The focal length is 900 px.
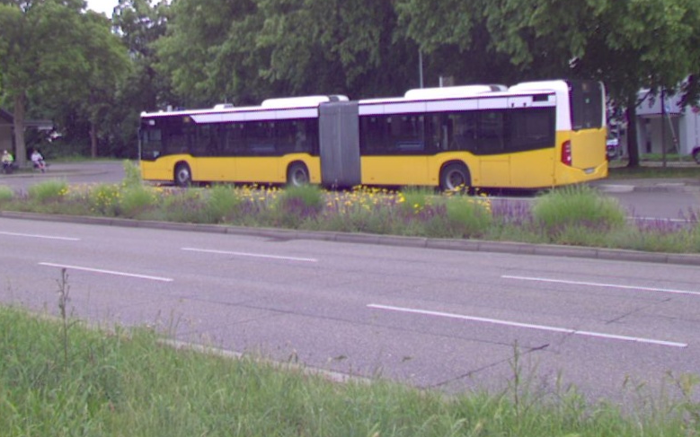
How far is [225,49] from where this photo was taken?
3640 centimetres

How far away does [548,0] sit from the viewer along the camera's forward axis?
25877mm

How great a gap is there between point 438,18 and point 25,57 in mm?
29669

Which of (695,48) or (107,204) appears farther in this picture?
(695,48)

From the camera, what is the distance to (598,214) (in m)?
15.4

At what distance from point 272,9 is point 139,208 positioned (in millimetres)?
13912

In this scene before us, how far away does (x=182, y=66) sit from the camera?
122 feet

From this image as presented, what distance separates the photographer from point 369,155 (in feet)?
91.3

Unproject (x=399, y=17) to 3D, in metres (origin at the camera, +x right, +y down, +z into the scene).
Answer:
(1.66, -6.77, 31.13)

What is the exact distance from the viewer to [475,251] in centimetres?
1541

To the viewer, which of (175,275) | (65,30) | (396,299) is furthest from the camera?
(65,30)

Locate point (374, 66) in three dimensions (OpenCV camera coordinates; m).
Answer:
(0.88, -5.68, 34.68)

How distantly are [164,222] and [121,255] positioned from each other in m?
6.17

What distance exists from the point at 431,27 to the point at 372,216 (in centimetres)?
1261

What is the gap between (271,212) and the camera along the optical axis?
1946 cm

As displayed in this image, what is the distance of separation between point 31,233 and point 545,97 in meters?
13.6

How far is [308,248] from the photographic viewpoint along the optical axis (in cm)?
1600

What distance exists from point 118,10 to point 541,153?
2302 inches

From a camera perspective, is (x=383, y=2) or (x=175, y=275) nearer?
(x=175, y=275)

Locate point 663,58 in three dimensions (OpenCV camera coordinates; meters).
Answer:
(8.47, -4.29, 25.55)

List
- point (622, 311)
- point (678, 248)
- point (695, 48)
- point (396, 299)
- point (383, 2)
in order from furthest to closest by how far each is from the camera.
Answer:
point (383, 2), point (695, 48), point (678, 248), point (396, 299), point (622, 311)

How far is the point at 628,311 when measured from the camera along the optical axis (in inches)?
356

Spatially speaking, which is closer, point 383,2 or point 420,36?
point 420,36
